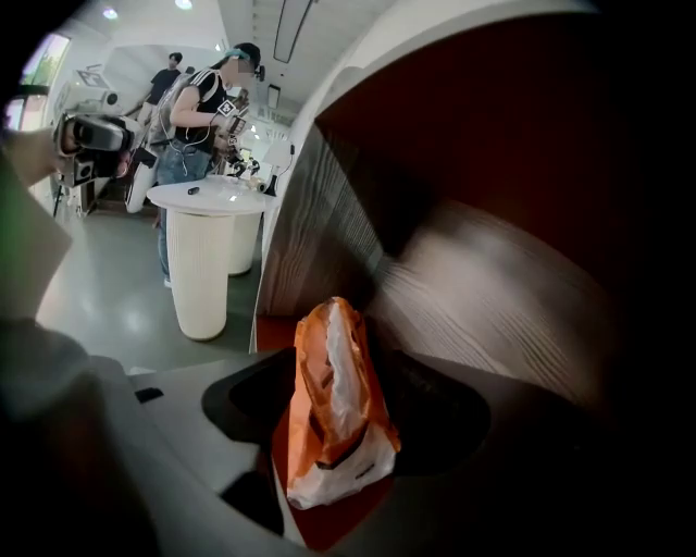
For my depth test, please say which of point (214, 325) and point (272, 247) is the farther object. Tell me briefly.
The more distant is point (214, 325).
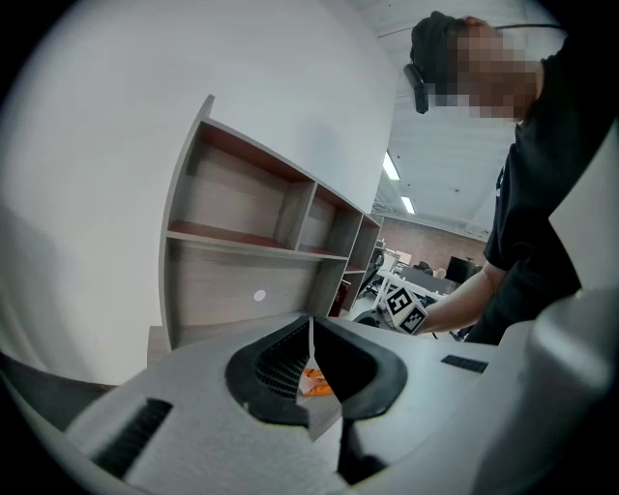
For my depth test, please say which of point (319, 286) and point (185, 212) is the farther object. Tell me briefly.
The more distant is point (319, 286).
